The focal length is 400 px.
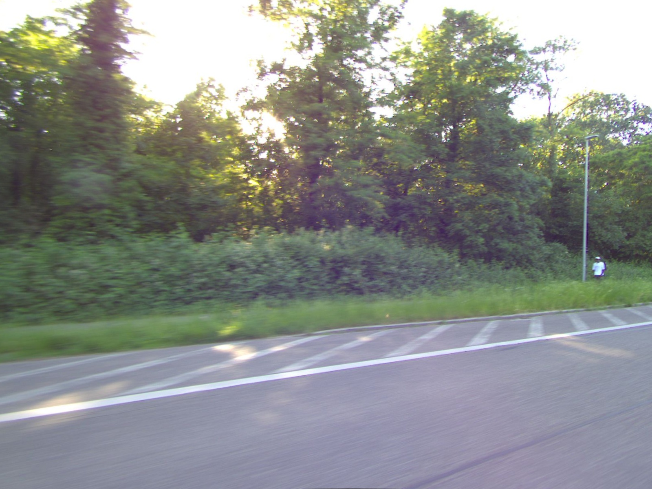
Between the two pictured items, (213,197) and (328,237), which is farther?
(213,197)

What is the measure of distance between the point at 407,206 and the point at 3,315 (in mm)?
18509

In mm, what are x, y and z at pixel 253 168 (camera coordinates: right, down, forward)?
(-4003, -4083, 22683)

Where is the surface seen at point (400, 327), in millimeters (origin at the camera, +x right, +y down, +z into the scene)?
(1793, 1905, 9470)

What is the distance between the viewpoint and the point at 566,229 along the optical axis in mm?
29690

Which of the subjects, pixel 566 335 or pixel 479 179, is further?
pixel 479 179

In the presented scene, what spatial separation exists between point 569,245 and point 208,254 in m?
27.7

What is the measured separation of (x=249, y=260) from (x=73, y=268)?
187 inches

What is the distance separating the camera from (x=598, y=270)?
819 inches

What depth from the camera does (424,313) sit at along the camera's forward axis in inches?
407

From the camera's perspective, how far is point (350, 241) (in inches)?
632

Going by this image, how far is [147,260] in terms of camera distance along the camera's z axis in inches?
478

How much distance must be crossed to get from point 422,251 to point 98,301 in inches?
520

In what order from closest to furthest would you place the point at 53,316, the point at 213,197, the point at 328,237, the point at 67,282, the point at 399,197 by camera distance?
1. the point at 53,316
2. the point at 67,282
3. the point at 328,237
4. the point at 213,197
5. the point at 399,197

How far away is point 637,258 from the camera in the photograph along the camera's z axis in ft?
96.8

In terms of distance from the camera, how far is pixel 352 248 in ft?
48.8

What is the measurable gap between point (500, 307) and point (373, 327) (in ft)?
15.8

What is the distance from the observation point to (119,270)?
11446mm

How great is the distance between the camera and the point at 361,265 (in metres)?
14.7

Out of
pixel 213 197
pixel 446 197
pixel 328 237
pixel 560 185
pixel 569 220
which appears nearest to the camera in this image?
pixel 328 237

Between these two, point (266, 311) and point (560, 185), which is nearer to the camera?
point (266, 311)

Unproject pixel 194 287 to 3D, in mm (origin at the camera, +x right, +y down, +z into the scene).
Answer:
(-3803, 1218, 12002)

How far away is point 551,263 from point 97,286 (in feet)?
77.4
